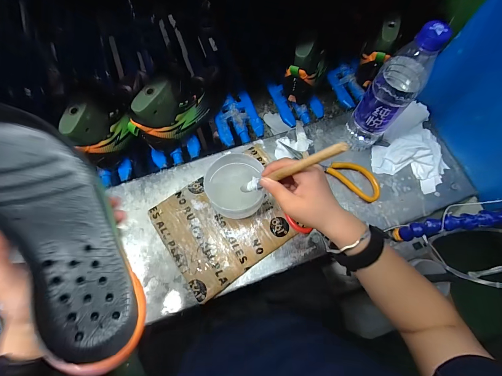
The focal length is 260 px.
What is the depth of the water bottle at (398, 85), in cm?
39.7
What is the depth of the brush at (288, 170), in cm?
31.3
